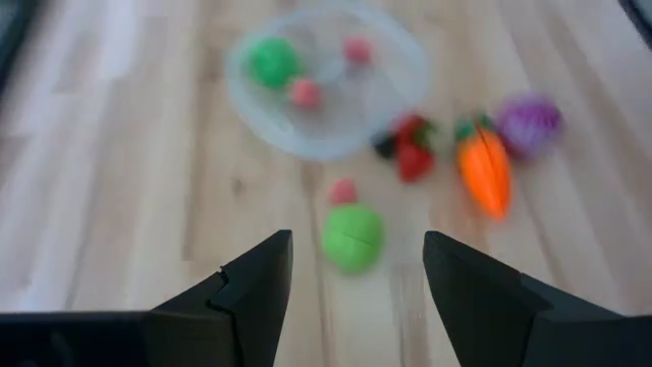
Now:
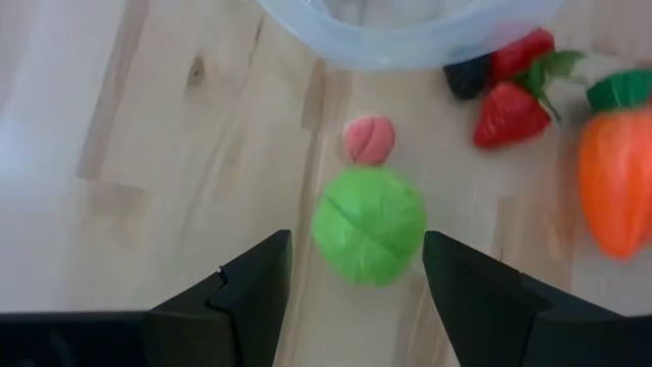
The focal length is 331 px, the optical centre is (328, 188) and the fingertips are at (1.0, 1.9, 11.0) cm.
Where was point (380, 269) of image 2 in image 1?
[362, 252]
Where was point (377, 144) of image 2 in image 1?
[346, 192]
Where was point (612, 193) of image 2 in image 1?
[480, 179]
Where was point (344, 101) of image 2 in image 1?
[323, 179]
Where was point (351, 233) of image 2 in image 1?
[343, 239]
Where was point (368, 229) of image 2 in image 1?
[350, 234]
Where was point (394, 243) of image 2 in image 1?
[365, 237]
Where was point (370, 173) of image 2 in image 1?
[348, 207]
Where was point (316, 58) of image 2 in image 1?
[301, 163]
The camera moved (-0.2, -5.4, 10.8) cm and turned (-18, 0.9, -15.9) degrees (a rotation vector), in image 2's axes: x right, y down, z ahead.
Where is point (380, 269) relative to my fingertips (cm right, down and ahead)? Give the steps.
In image 1: (362, 252)
Lens distortion: small
Without the rotation = (362, 252) rotated by (18, -0.9, 15.9) degrees = (352, 154)
Disparity in y = 154 - 269 = -115 px
Pixels from centre = 154 - 188 = -34 px
Depth = (focal length * move down - pixels from centre * move ahead) / disparity = (331 * (-5.4) - (-34) * 10.8) / (-115) = (-1787.4 - (-367.2)) / (-115) = -1420.2 / (-115) = 12.3 cm
Right of the camera = (x - centre x) * depth / focal length = (380 - 328) * 12.3 / 331 = 1.9 cm
Down from the camera = (y - centre y) * depth / focal length = (269 - 188) * 12.3 / 331 = 3.0 cm
From the fingertips = (right, down, depth) - fingertips = (1.9, 3.0, 12.3) - (1.0, 1.9, 11.0) = (0.9, 1.1, 1.3) cm
Is that point where the fingertips would close? maybe
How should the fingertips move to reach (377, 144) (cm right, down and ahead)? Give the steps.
In image 1: (346, 192)
Lens distortion: small
Without the rotation = (346, 192) rotated by (18, -0.9, 15.9) degrees = (355, 91)
Disparity in y = 91 - 144 = -53 px
Pixels from centre = 91 - 188 = -97 px
Depth = (focal length * move down - pixels from centre * move ahead) / disparity = (331 * (-5.4) - (-97) * 10.8) / (-53) = (-1787.4 - (-1047.6)) / (-53) = -739.8 / (-53) = 14.0 cm
Right of the camera = (x - centre x) * depth / focal length = (377 - 328) * 14.0 / 331 = 2.1 cm
Down from the camera = (y - centre y) * depth / focal length = (144 - 188) * 14.0 / 331 = -1.9 cm
From the fingertips = (right, down, depth) - fingertips = (2.1, -1.9, 14.0) - (1.0, 1.9, 11.0) = (1.1, -3.8, 3.0) cm
Is that point where the fingertips would close? no
